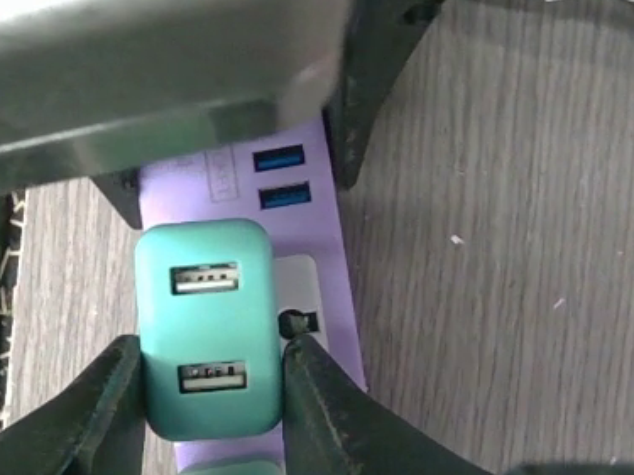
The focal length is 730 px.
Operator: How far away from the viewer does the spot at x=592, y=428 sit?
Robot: 21.3 cm
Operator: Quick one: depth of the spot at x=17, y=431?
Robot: 8.8 cm
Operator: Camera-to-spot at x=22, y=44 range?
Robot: 3.6 cm
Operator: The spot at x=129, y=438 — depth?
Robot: 12.5 cm
